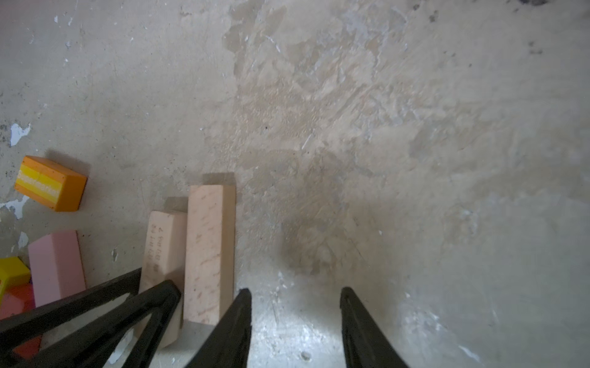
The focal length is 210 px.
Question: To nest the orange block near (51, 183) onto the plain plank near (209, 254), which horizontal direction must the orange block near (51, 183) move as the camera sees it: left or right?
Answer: Right

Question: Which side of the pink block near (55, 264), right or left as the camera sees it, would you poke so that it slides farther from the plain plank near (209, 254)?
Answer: Right

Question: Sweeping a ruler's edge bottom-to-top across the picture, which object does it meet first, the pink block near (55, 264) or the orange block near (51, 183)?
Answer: The pink block

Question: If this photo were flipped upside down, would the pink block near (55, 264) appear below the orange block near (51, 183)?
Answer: No

